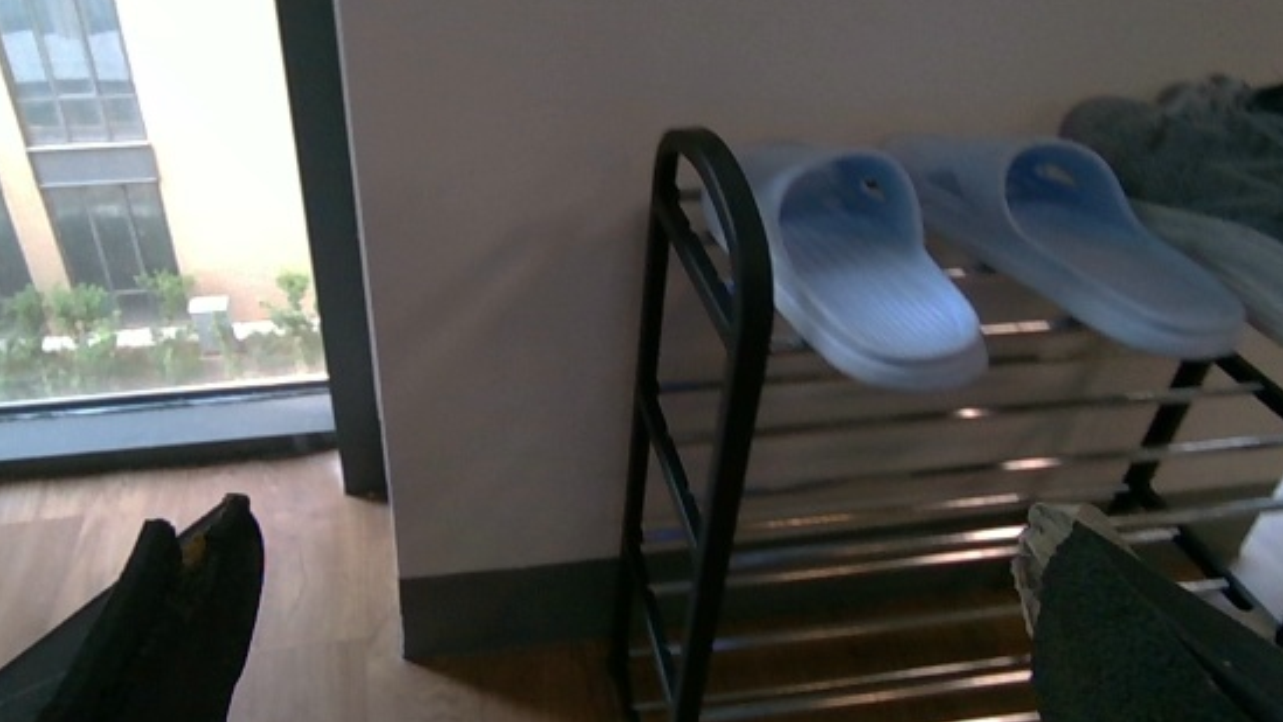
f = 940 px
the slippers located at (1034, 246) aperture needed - 0.082 metres.
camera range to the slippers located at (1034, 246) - 0.501 metres.
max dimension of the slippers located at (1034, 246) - 0.196 metres.
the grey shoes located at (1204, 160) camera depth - 0.515 metres.
